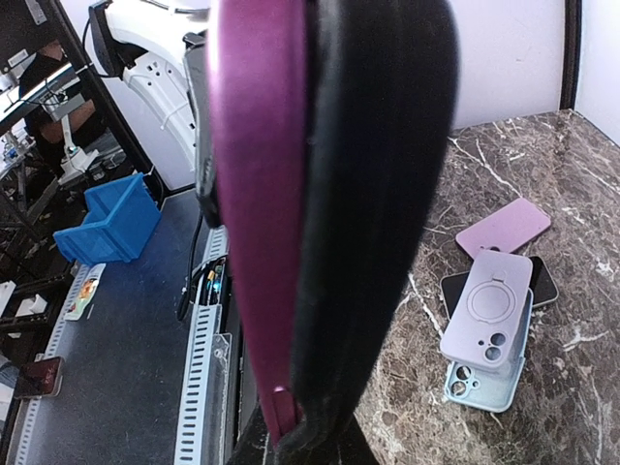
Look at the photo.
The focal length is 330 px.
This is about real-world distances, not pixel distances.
A straight line from the spot at pixel x=133, y=399 to the spot at pixel x=52, y=299 would be forty-one centimetres long.
Of the spot at pixel x=133, y=399 and the spot at pixel x=62, y=44, the one nearer the lens is the spot at pixel x=133, y=399.
The distance between the lens and the spot at pixel x=139, y=231 is sixty-two centimetres.
The camera is separated from the spot at pixel x=52, y=299 by sixty-one centimetres.
From the lens, the spot at pixel x=106, y=412 is about thirty-nine centimetres away.
Checking the spot at pixel x=214, y=339 against the spot at pixel x=89, y=292, the farther from the camera turns out to be the spot at pixel x=89, y=292.
The real-world distance between the spot at pixel x=89, y=292 and the spot at pixel x=214, y=339 is approximately thirty-five centimetres.
